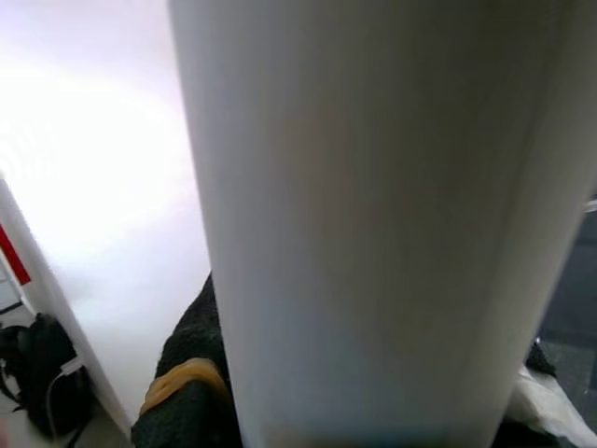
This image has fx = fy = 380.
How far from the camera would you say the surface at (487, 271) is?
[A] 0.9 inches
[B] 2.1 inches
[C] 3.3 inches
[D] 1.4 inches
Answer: B
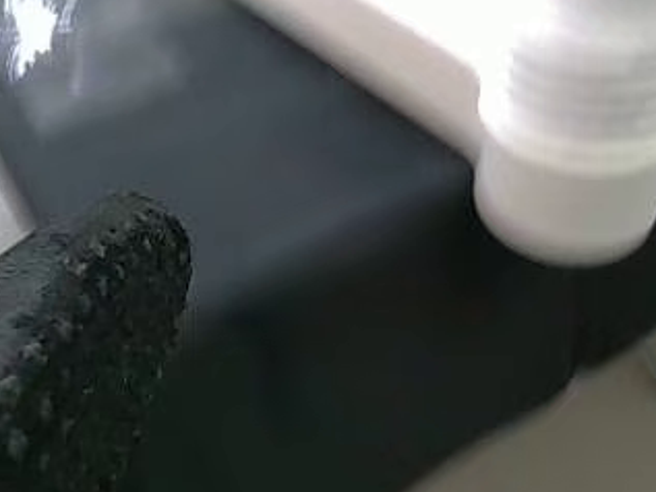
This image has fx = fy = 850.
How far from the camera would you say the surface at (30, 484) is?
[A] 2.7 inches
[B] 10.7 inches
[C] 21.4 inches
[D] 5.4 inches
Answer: A
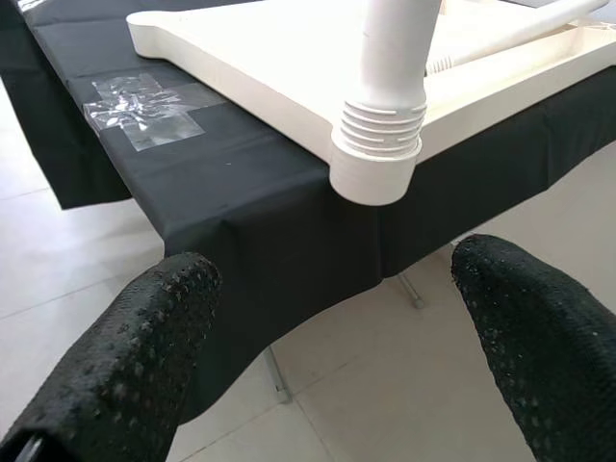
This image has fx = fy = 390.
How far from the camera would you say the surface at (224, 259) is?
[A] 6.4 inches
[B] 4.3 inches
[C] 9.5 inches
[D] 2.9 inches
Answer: C
